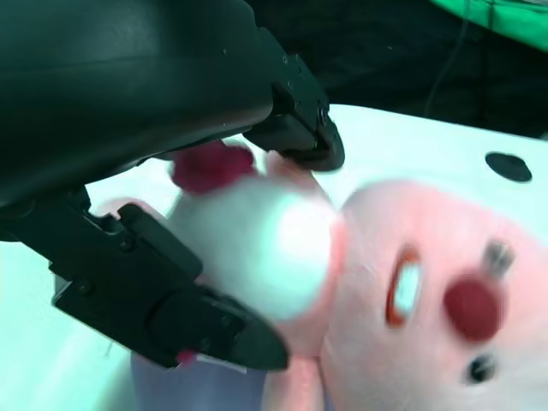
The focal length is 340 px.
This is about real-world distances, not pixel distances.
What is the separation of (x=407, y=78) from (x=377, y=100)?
7.0 centimetres

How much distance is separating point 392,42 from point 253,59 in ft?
2.145

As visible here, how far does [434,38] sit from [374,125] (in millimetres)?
319

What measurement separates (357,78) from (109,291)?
27.34 inches

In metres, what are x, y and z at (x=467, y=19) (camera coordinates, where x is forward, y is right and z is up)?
(0.596, 0.334, 0.331)

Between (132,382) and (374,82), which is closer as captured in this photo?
(132,382)

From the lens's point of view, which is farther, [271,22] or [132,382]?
[271,22]

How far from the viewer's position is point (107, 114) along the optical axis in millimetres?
61

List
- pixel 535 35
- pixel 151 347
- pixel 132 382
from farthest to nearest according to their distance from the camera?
1. pixel 535 35
2. pixel 132 382
3. pixel 151 347

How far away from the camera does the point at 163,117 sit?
68 mm

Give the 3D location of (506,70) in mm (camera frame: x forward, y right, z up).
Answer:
(635, 430, 255)

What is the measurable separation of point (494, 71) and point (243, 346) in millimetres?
747

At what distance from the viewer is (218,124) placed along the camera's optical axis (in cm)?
7.9

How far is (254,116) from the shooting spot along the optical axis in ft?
0.293

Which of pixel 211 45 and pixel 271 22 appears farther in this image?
pixel 271 22

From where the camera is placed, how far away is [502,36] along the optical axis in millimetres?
603

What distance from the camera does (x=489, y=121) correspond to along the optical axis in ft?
2.300

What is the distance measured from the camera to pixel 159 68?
6.5cm

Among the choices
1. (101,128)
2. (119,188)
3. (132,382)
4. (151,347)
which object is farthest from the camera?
(119,188)

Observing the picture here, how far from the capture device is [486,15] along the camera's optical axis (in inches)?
23.14

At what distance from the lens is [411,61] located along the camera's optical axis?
2.140ft

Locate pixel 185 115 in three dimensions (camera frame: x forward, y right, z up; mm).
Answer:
(71, -20, 19)

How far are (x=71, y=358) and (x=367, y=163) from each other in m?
0.322
